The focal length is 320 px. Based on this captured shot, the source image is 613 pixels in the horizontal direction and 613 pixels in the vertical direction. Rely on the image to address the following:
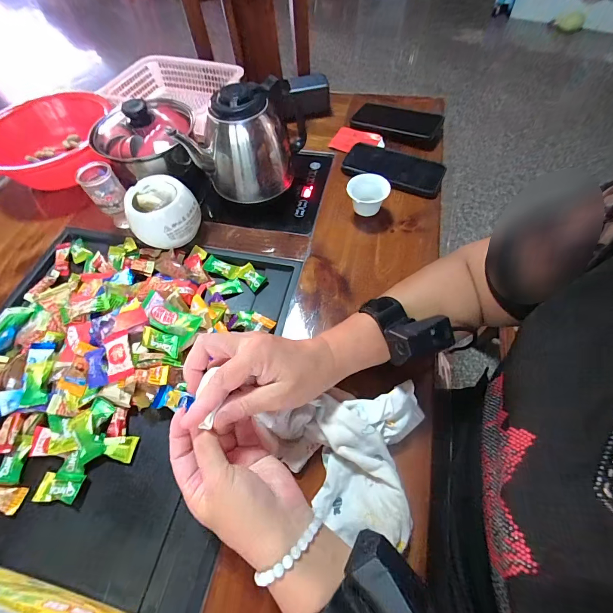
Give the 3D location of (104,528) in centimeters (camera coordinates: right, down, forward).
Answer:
(-20.5, 22.4, 32.9)

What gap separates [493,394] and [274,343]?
20.3 centimetres

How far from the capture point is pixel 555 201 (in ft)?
5.178

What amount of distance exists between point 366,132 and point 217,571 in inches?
26.91

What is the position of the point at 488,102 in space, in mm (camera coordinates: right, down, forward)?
(1130, -1266, 2010)

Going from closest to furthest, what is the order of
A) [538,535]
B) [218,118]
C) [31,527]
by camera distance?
[538,535]
[31,527]
[218,118]

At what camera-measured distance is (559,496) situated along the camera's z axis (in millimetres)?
211

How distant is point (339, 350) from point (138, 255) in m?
0.363

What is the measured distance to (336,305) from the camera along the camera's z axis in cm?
43.1

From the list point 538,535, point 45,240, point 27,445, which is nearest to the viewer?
point 538,535

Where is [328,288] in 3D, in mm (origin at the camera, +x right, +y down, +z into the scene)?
(30, -25, 440)

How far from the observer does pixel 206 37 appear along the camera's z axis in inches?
49.18

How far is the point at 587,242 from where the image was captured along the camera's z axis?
0.303m

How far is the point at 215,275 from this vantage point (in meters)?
0.477

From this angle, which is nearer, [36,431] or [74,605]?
[74,605]

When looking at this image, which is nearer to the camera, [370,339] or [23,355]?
[370,339]

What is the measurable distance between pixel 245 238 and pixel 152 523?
0.370m

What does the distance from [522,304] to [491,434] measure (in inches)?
5.41

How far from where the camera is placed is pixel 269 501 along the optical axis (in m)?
0.249

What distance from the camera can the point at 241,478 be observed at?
0.252 meters

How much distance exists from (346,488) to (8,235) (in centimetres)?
63.0

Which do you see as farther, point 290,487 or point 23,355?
point 23,355

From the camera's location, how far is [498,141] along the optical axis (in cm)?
187.1
